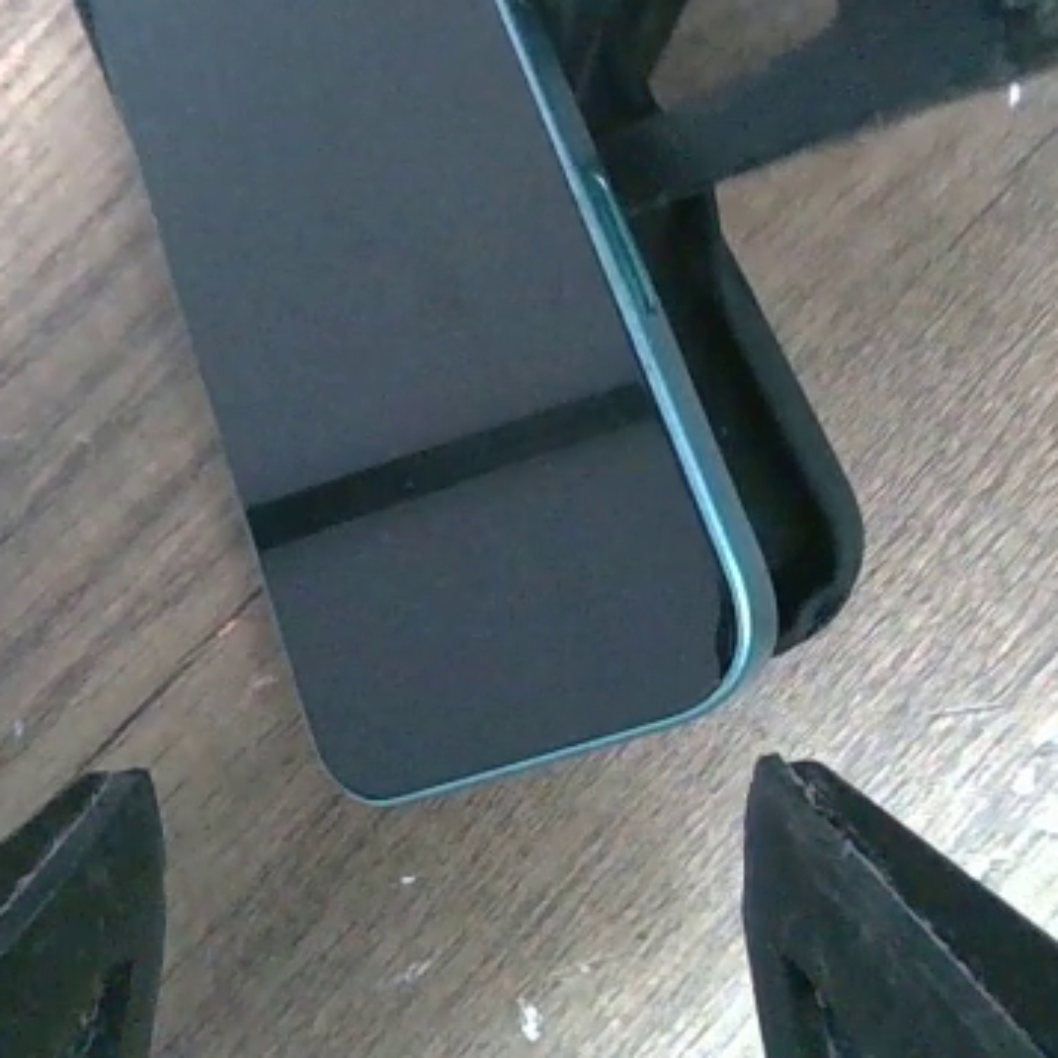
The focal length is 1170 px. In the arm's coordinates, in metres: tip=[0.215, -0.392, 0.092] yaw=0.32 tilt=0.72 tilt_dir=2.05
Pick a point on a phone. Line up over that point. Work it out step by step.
Phone: at (517, 579)
Going straight down, the gripper lands at: (530, 792)
Gap right in the picture ≈ 0.002 m
Gap up in the picture ≈ 0.027 m
Picture right, in the arm's axes = (cos(yaw), sin(yaw)) = (cos(0.32), sin(0.32)) = (0.949, 0.315)
Picture up, in the arm's axes = (-sin(yaw), cos(yaw)) = (-0.315, 0.949)
Move = gap right × picture right + gap up × picture up = 0.002 × (0.949, 0.315) + 0.027 × (-0.315, 0.949) = (-0.007, 0.026) m
Goal = tip + move = (0.215, -0.392) + (-0.007, 0.026) = (0.208, -0.366) m
Length of the move = √((-0.007)² + 0.026²) = 0.027 m
Lined up already (within 0.02 m)? 0.027 ≥ 0.02, so no
